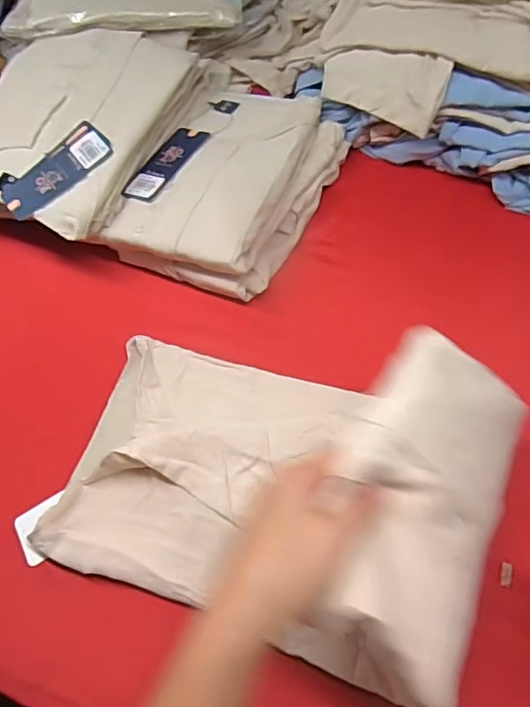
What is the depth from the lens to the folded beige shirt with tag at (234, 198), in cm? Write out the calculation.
Edge pixels: (302, 98), (176, 281)
True size parallel to the image plane ≈ 25.0 cm
Apparent size = √((302 − 176)² + (281 − 98)²) = 222 px
Focal length ≈ 520 px
Depth = focal length × true size ÷ apparent size = 520 × 25.0 ÷ 222 = 58.6 cm
